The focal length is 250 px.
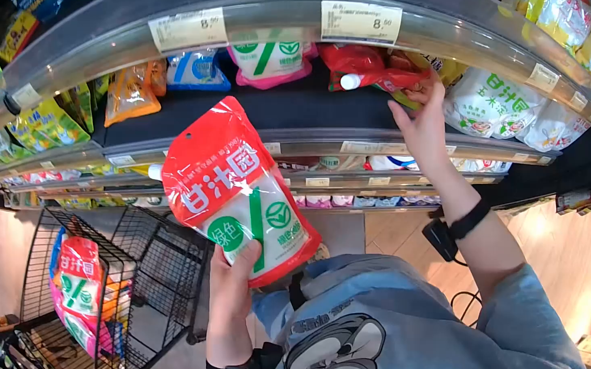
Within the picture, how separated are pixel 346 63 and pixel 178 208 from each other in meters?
0.34

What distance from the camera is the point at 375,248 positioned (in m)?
1.43

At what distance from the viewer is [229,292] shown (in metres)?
0.27

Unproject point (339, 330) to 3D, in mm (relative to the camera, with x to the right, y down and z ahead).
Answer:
(65, 205, 305)

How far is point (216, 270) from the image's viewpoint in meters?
0.30

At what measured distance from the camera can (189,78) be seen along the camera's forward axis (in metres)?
0.41

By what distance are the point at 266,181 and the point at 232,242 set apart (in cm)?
8.4

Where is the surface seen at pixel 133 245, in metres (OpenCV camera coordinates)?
(-0.858, 0.317, 1.095)

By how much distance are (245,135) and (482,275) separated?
1.220 ft

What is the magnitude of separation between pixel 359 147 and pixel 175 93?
0.37 metres

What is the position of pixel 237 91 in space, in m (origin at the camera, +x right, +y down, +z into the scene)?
(-0.107, -0.176, 0.436)

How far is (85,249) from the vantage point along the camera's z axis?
43.6 centimetres

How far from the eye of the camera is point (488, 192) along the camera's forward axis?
844mm

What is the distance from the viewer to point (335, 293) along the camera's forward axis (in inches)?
14.80

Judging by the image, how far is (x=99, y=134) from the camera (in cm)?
42.4

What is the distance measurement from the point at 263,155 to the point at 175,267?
1.07m

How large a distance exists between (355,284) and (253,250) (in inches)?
7.57

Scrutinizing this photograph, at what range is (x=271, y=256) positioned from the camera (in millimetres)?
298
